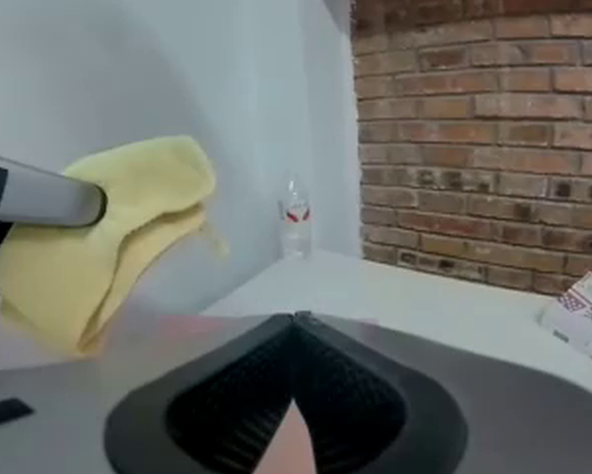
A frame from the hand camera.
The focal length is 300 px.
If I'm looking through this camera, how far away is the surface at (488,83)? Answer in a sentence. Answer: The range from the camera to the surface at (488,83) is 531 mm.
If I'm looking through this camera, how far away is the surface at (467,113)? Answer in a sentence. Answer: The range from the camera to the surface at (467,113) is 586 mm.
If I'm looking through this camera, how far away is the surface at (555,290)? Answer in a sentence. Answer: The range from the camera to the surface at (555,290) is 614 mm.
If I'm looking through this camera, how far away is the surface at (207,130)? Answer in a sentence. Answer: The range from the camera to the surface at (207,130) is 593 mm.
